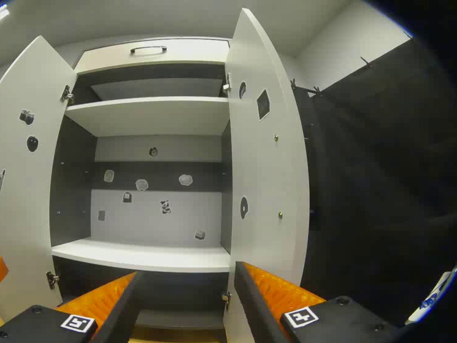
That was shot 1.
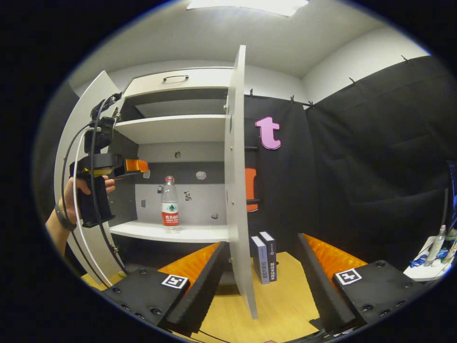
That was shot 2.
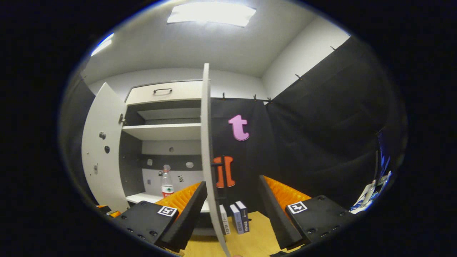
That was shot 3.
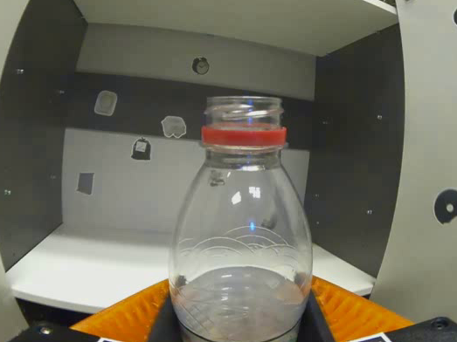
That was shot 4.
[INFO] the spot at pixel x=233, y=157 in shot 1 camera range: 449 mm
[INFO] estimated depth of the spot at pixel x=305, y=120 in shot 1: 1197 mm
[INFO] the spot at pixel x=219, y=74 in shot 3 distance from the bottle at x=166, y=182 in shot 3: 2615 mm
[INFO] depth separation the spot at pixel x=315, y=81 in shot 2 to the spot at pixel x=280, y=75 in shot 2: 348 mm
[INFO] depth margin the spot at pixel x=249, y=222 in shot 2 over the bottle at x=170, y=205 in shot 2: 459 mm
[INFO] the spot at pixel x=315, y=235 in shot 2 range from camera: 963 mm
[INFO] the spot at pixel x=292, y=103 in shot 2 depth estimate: 1215 mm
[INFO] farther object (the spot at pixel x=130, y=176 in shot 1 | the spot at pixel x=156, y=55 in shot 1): the spot at pixel x=130, y=176 in shot 1
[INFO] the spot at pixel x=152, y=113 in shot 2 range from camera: 689 mm
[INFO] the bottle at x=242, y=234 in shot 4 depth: 90 mm
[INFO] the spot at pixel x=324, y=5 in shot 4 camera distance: 310 mm
